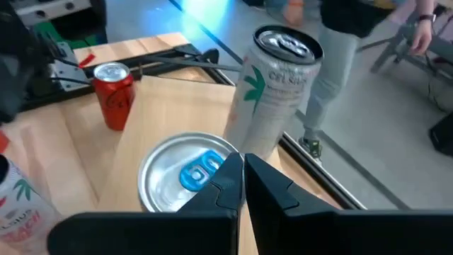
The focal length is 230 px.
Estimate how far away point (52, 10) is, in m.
0.164
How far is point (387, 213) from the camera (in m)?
0.035
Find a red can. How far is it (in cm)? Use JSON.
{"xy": [114, 78], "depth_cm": 37.5}
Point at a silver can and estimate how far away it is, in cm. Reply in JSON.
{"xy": [284, 56], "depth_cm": 15.5}
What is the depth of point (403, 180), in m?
1.576
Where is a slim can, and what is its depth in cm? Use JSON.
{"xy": [30, 216], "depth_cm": 24.9}
